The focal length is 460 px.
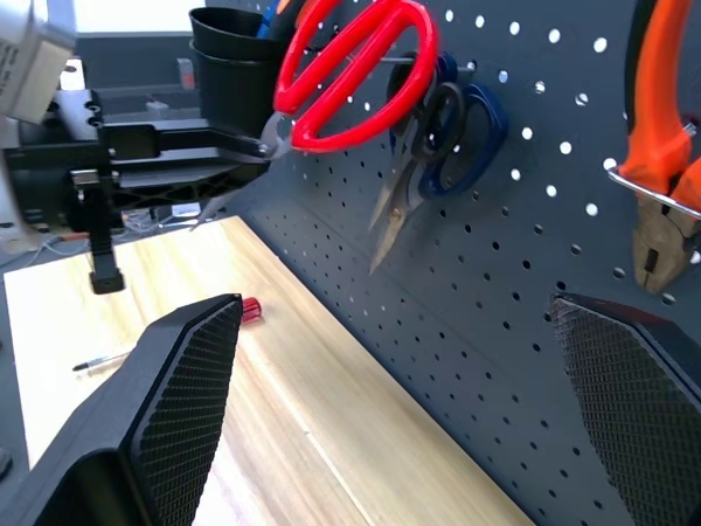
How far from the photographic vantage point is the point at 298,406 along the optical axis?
1.332 feet

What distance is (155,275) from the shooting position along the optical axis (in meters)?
0.550

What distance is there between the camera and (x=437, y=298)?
13.60 inches

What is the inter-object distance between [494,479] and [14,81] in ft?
1.235

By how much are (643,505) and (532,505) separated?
0.299m

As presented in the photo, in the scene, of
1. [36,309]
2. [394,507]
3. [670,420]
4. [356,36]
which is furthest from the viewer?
[36,309]

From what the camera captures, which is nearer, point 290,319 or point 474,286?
point 474,286

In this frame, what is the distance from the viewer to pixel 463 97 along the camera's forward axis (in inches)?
9.12

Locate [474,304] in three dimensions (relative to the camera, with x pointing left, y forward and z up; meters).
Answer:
(-0.084, 0.312, -0.028)

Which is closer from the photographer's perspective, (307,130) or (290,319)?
(307,130)

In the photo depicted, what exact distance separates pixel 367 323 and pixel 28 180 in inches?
12.70

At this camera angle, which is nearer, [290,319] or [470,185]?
[470,185]

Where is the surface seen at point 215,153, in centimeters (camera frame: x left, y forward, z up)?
(6.3, 21.6, 5.1)

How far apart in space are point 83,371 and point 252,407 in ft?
0.541

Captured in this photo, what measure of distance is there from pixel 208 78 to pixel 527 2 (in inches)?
8.76

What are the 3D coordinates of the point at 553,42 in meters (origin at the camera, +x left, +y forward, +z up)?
(-0.094, 0.212, 0.102)

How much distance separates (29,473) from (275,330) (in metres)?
0.433

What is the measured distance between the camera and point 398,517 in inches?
12.95

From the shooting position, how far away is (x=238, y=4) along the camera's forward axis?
464mm

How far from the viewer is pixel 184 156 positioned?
21.1 centimetres

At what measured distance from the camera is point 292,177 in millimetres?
489

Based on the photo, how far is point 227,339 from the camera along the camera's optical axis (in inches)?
3.70

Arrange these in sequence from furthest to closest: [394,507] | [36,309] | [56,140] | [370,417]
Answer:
[36,309]
[370,417]
[394,507]
[56,140]
